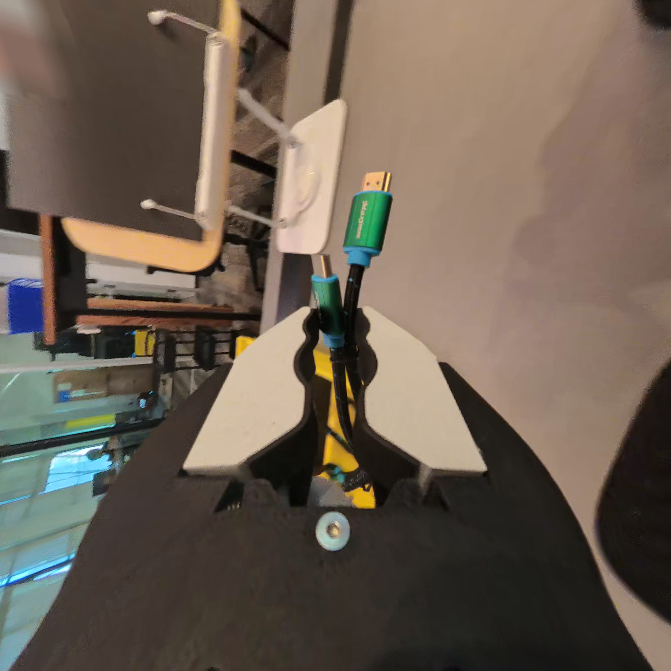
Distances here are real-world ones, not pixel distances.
Query: What distance separates the spot at [13, 654] from the spot at [96, 448]? Use a full sentence.
Result: The distance from the spot at [13, 654] to the spot at [96, 448] is 2391 millimetres.
Query: How far away from the viewer does the spot at [13, 654] sit? Use a full sentence.
Result: Looking through the camera, the spot at [13, 654] is about 3459 millimetres away.
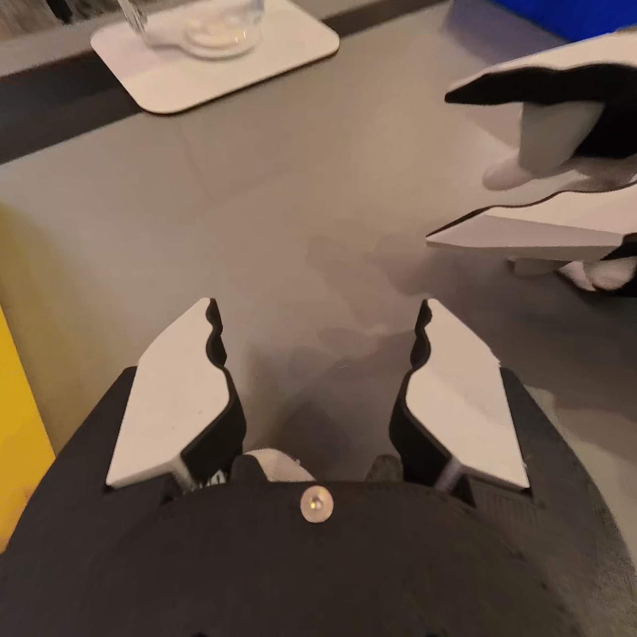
Query: What distance separates the spot at [97, 426] from the spot at [313, 43]? Use a full sentence.
Result: The distance from the spot at [97, 426] to the spot at [313, 43] is 396 millimetres.
Query: How far away from the viewer does the spot at [257, 313] sit? Use a full sentence.
Result: Looking through the camera, the spot at [257, 313] is about 174 millimetres away.
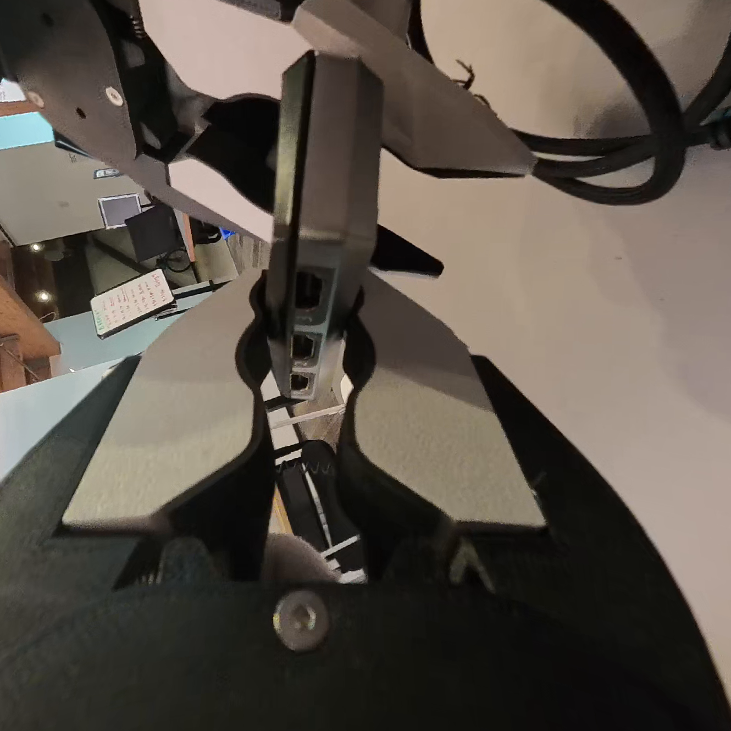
Query: What distance separates the spot at [586, 105] from the spot at [694, 116]? Use a full sentence.
Result: The distance from the spot at [586, 105] to the spot at [694, 116] is 64 millimetres.
Query: How far away from the viewer does the spot at [360, 95] sit? Use a full sentence.
Result: Looking through the camera, the spot at [360, 95] is about 76 millimetres away.
